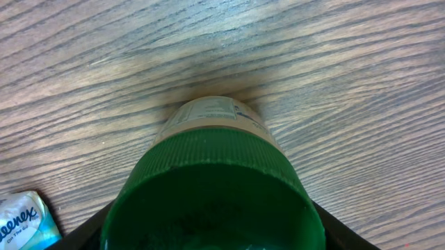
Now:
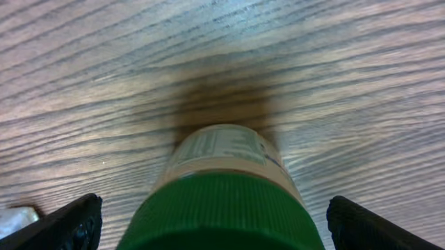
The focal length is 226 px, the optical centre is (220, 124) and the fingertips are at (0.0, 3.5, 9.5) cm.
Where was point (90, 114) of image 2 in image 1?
[88, 97]
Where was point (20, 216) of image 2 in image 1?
[25, 198]
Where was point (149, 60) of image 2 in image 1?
[142, 42]
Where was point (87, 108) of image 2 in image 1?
[85, 91]
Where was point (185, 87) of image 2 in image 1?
[176, 66]
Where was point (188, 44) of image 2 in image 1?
[177, 25]
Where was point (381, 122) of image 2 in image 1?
[353, 89]
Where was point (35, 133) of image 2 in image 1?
[35, 118]
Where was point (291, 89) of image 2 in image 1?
[273, 63]
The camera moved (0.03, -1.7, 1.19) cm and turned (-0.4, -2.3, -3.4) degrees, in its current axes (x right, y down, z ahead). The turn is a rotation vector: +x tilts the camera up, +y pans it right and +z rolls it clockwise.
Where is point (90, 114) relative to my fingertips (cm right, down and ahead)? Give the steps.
In image 1: (88, 97)
Lens distortion: small
Without the rotation = (88, 97) rotated by (0.4, 2.3, 3.4) degrees = (102, 89)
Parallax in y = 89 - 114 = -25 px
Pixels from centre = 89 - 124 = -35 px
Depth = (focal length * move down - pixels from centre * move ahead) / parallax = (226 * (-1.7) - (-35) * 1.19) / (-25) = (-384.2 - (-41.65)) / (-25) = -342.55 / (-25) = 13.7 cm
Right of the camera = (x - centre x) * depth / focal length = (90 - 220) * 13.7 / 226 = -7.9 cm
Down from the camera = (y - centre y) * depth / focal length = (114 - 124) * 13.7 / 226 = -0.6 cm
From the fingertips = (right, down, depth) - fingertips = (-7.9, -0.6, 13.7) - (0.0, 3.5, 9.5) = (-7.9, -4.1, 4.2) cm
Would the fingertips close on that exact spot? no
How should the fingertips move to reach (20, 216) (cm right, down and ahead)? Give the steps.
In image 1: (25, 198)
Lens distortion: small
Without the rotation = (25, 198) rotated by (0.4, 2.3, 3.4) degrees = (37, 183)
Parallax in y = 183 - 216 = -33 px
Pixels from centre = 183 - 124 = 59 px
Depth = (focal length * move down - pixels from centre * move ahead) / parallax = (226 * (-1.7) - 59 * 1.19) / (-33) = (-384.2 - 70.21) / (-33) = -454.41 / (-33) = 13.8 cm
Right of the camera = (x - centre x) * depth / focal length = (20 - 220) * 13.8 / 226 = -12.2 cm
Down from the camera = (y - centre y) * depth / focal length = (216 - 124) * 13.8 / 226 = 5.6 cm
From the fingertips = (right, down, depth) - fingertips = (-12.2, 5.6, 13.8) - (0.0, 3.5, 9.5) = (-12.2, 2.1, 4.3) cm
Would the fingertips close on that exact spot? no
